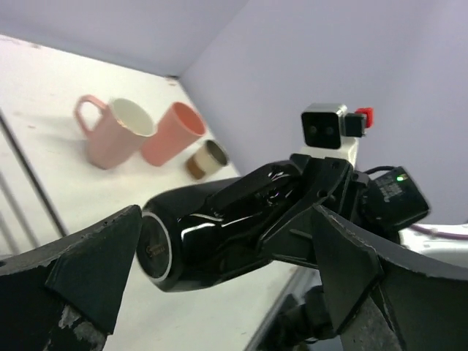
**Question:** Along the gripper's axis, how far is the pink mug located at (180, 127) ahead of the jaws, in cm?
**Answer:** 34.6 cm.

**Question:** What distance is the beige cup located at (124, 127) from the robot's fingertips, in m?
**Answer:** 0.342 m.

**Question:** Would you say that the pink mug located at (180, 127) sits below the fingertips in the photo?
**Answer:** No.

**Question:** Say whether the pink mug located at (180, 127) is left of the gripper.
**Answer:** Yes.

